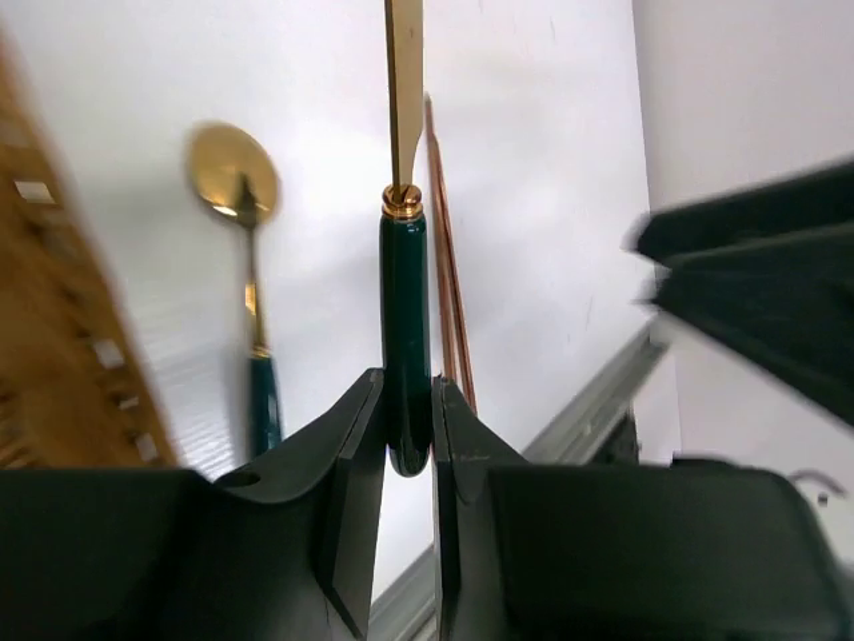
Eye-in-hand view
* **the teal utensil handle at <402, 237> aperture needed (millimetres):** 10
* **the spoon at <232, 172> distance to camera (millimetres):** 228
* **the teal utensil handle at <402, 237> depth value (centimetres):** 10.5
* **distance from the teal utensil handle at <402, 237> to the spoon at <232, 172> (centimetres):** 15.5
